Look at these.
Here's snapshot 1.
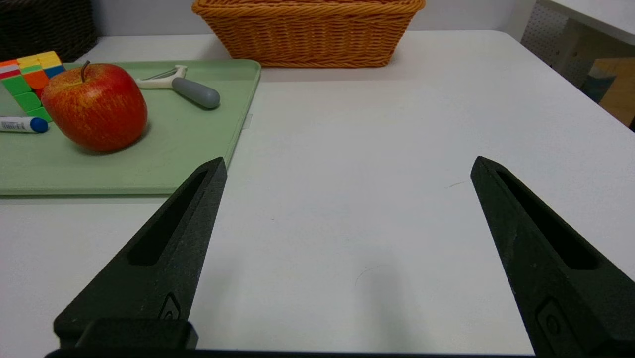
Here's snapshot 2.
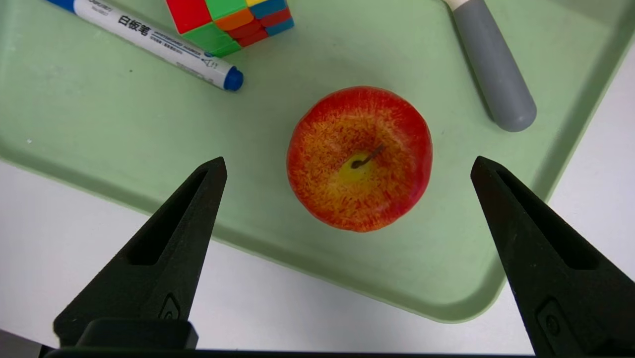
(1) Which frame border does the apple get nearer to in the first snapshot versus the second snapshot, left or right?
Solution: Left
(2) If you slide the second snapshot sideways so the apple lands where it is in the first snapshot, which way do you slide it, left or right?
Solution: Left
